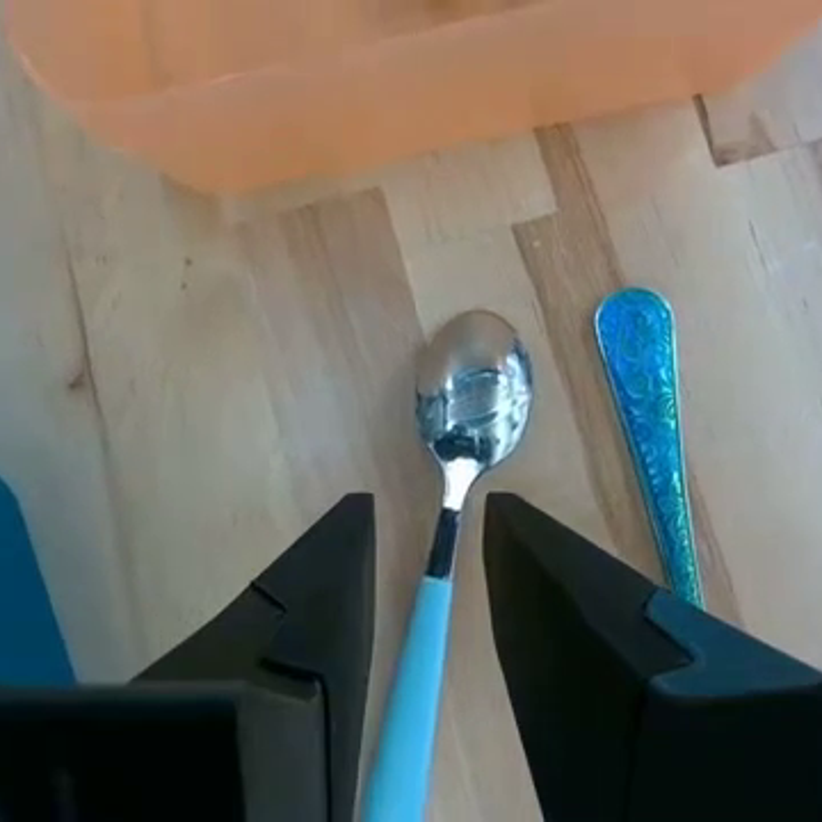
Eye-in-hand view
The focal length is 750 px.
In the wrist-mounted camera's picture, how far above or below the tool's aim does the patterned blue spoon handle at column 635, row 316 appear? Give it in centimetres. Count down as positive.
-1.0
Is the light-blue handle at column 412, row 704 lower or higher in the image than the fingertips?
lower
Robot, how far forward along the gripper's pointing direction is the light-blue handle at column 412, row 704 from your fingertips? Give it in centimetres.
5.0
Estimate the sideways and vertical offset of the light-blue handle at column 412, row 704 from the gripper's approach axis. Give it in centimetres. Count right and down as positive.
(-0.2, 7.8)
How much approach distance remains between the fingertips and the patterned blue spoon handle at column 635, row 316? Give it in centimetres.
9.3
